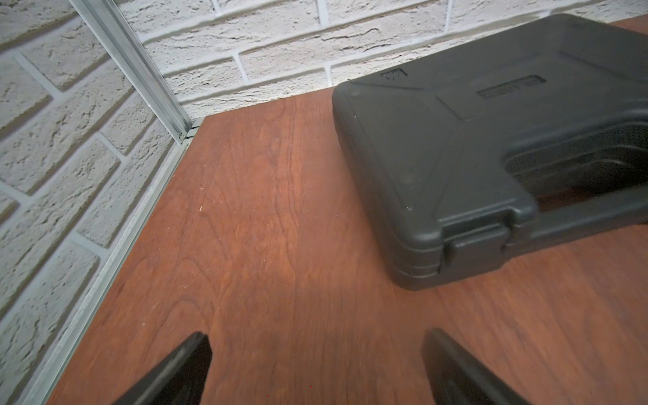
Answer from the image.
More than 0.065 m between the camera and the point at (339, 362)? Yes.
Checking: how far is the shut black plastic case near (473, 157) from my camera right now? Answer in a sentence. The shut black plastic case near (473, 157) sits about 0.13 m away.
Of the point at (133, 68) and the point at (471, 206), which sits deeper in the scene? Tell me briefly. The point at (133, 68).
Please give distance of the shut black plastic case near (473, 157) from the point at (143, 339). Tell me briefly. Approximately 0.27 m.
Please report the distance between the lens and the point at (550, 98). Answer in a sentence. I'd say 0.15 m.
